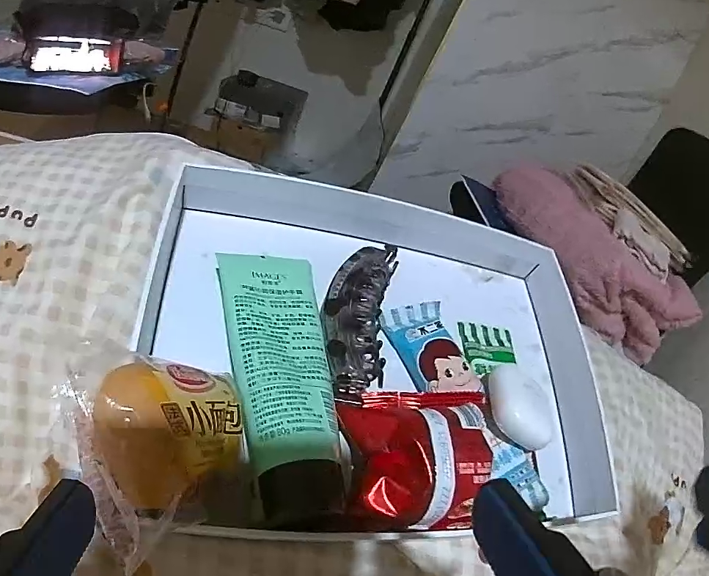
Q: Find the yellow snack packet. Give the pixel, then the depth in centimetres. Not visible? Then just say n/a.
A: (166, 433), 12.7 cm
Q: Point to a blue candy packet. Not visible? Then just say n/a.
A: (430, 352)
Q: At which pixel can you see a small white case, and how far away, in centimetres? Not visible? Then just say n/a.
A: (518, 407), 21.9 cm
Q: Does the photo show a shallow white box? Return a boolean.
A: True
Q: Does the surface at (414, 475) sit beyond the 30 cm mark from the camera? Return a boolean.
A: False
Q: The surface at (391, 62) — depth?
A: 151.3 cm
